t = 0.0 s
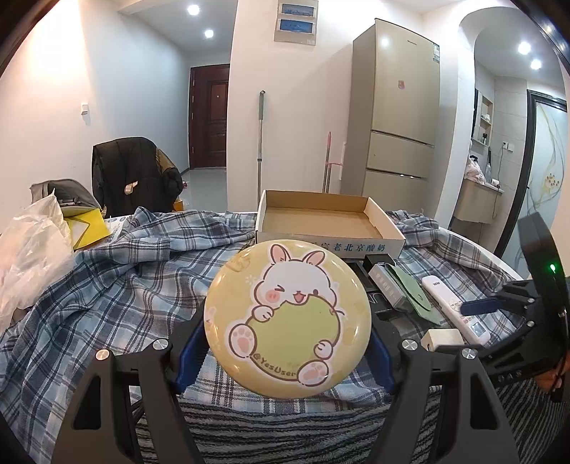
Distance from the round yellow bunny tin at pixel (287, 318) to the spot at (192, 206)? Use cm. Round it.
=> 254 cm
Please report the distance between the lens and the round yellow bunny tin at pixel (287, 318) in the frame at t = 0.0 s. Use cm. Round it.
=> 8 cm
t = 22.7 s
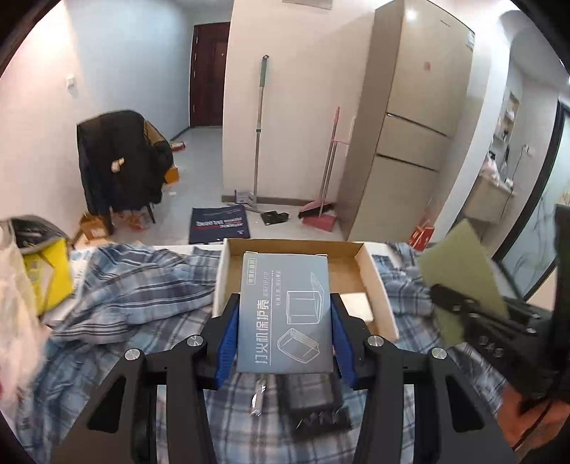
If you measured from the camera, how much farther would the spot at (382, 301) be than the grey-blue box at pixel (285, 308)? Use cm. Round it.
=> 20 cm
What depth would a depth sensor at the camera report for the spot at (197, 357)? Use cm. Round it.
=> 7 cm
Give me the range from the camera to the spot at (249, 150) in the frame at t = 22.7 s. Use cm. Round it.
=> 154 cm
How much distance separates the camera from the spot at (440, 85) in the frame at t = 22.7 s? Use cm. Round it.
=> 78 cm
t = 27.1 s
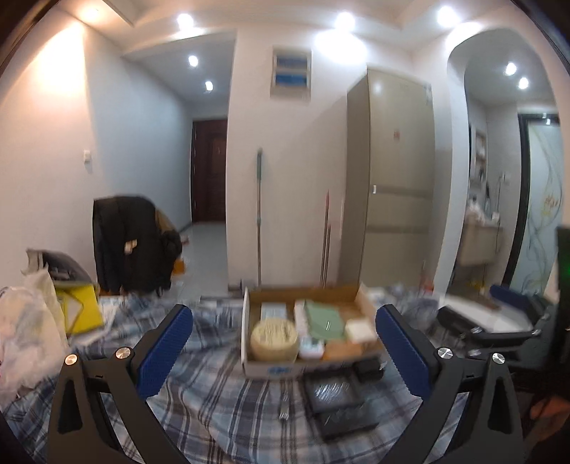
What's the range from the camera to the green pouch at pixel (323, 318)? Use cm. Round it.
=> 37 cm
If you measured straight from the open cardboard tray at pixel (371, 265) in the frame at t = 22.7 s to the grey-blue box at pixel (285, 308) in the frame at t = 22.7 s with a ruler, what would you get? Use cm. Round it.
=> 28 cm
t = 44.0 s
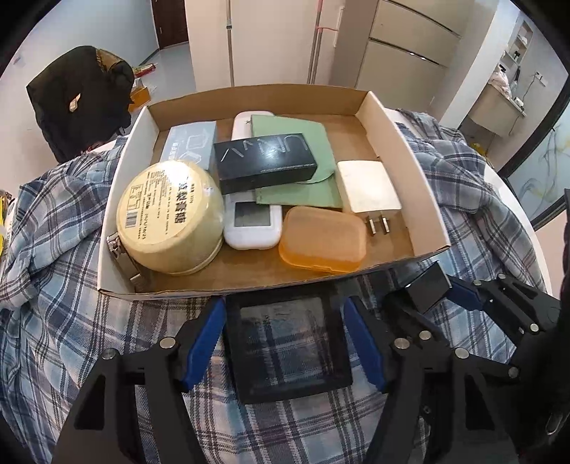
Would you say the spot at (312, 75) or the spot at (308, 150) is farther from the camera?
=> The spot at (312, 75)
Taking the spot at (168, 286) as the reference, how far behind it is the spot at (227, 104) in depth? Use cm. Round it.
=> 5 cm
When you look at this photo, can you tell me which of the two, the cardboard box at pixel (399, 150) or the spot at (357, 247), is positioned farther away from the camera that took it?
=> The cardboard box at pixel (399, 150)
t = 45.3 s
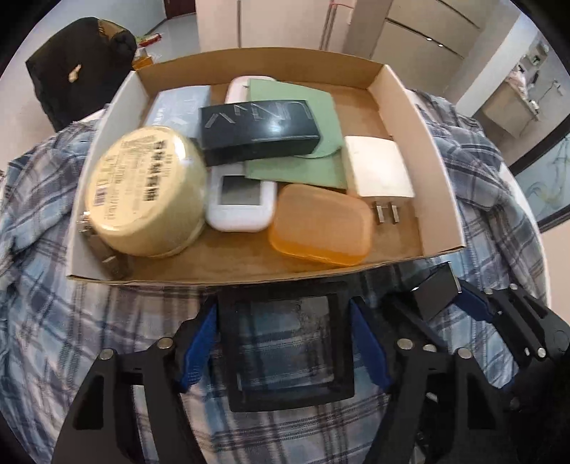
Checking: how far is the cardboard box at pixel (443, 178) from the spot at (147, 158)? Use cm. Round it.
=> 18 cm
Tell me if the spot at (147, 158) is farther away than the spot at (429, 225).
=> No
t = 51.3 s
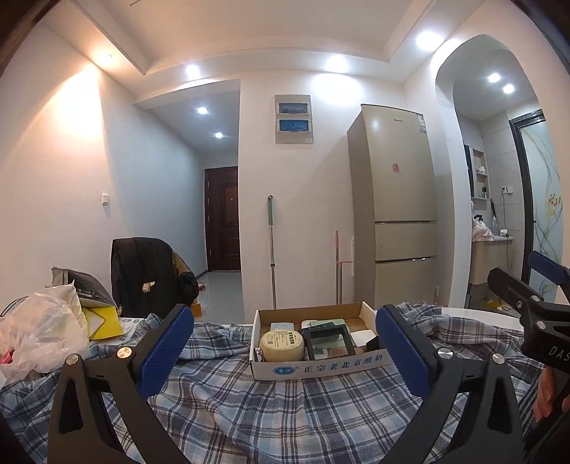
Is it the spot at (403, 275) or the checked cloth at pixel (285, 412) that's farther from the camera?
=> The spot at (403, 275)
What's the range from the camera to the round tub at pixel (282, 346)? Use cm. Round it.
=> 30 cm
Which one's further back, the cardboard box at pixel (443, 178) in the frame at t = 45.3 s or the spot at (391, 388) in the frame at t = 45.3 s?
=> The cardboard box at pixel (443, 178) in the frame at t = 45.3 s
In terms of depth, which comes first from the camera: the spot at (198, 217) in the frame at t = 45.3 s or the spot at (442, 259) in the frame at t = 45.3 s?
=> The spot at (198, 217) in the frame at t = 45.3 s
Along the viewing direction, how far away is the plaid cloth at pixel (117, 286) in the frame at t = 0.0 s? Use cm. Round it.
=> 23 cm
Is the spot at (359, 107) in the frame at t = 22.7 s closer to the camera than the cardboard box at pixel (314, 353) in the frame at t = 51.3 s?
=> No
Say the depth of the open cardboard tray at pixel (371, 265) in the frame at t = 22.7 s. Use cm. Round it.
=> 34 cm
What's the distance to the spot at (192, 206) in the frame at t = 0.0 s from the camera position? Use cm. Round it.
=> 237 cm
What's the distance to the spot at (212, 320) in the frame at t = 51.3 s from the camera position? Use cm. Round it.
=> 205 cm
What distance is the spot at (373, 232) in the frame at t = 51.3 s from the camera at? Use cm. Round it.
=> 134 cm
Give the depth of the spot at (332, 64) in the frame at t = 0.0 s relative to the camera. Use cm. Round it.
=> 133 cm
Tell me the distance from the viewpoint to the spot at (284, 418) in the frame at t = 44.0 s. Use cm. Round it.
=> 11 cm
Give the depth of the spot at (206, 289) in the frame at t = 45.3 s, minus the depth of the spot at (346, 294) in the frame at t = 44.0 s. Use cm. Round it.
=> -3 cm
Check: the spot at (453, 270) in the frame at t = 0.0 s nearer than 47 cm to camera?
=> Yes
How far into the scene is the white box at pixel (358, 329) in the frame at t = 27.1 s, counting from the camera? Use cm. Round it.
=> 34 cm
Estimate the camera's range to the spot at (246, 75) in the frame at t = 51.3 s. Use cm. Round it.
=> 173 cm
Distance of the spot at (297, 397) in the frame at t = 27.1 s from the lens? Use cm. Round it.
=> 22 cm
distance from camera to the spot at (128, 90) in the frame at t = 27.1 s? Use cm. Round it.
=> 156 cm
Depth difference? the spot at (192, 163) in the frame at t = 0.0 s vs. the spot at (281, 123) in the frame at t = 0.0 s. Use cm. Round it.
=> 250 cm
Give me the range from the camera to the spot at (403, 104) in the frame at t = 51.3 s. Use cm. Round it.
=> 175 cm
